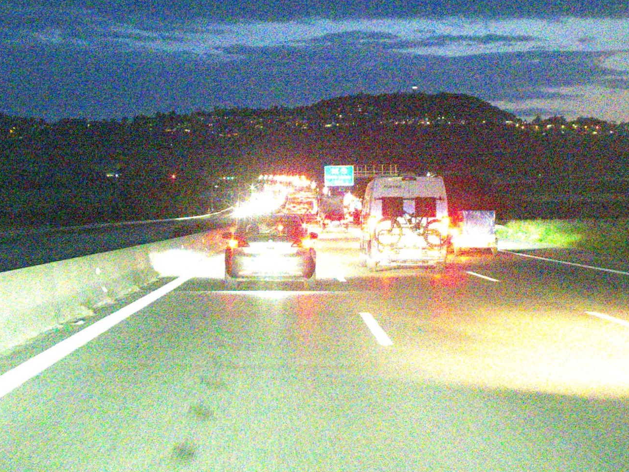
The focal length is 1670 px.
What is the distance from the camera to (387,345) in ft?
61.8

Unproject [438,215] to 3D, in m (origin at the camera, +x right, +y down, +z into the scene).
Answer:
(3.04, -0.51, 41.14)

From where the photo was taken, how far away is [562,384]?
14.7m

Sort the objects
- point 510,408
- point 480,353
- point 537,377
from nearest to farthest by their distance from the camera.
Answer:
point 510,408
point 537,377
point 480,353

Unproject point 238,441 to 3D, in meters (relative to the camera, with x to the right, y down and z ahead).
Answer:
(-0.50, 1.34, 10.91)

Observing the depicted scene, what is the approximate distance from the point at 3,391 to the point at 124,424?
7.82 ft

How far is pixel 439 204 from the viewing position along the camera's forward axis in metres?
41.2

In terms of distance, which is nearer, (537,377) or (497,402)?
(497,402)

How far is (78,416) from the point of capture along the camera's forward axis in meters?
12.3

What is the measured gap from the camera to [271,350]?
1821cm

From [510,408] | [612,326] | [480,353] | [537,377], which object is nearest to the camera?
[510,408]

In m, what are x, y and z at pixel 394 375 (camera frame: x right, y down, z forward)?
(0.74, 1.28, 15.48)

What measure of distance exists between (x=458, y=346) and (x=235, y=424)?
7.24 m

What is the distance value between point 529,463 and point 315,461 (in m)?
1.29

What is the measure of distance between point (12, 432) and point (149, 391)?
271 centimetres

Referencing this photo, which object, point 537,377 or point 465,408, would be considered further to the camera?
point 537,377

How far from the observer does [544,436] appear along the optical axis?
37.2 ft

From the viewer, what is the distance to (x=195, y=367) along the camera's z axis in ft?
52.9

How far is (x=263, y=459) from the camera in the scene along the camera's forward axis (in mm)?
10301

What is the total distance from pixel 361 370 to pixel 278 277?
15.0m

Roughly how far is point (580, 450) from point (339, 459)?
1595 mm

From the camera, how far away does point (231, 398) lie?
44.3 ft
